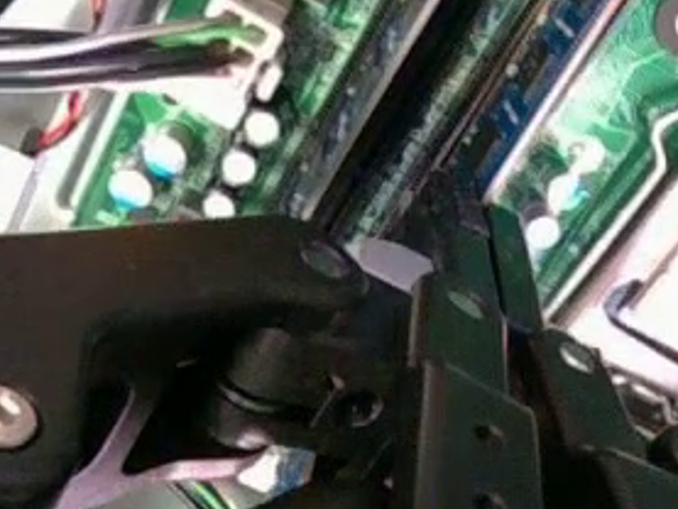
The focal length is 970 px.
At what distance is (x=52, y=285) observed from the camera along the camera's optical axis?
92 millimetres

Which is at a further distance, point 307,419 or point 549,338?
point 549,338

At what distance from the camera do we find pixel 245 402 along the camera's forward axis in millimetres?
112

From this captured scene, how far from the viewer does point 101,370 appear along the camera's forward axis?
0.093 meters

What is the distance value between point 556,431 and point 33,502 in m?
0.062

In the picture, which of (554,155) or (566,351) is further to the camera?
(554,155)

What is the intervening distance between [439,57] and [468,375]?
0.085 meters

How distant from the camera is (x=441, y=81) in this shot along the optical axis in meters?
0.175

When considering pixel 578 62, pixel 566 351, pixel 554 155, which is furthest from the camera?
pixel 554 155

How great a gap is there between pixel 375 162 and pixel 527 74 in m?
0.032

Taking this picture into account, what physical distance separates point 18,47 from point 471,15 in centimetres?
7.7

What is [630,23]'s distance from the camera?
0.170 meters

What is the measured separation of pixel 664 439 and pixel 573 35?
0.072 meters

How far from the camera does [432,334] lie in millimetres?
117

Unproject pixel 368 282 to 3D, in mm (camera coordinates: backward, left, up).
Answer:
(-123, -4, -4)

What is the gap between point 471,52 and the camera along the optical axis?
172mm

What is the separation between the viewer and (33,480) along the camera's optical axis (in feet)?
0.235

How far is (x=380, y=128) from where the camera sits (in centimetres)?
17.9

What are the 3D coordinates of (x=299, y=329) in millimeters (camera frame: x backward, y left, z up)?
(-114, 4, -9)

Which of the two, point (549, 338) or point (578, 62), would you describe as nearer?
point (549, 338)

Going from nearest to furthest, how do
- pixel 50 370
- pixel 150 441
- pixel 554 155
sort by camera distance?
pixel 50 370, pixel 150 441, pixel 554 155

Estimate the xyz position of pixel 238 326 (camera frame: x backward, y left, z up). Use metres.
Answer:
(-0.109, 0.011, -0.008)
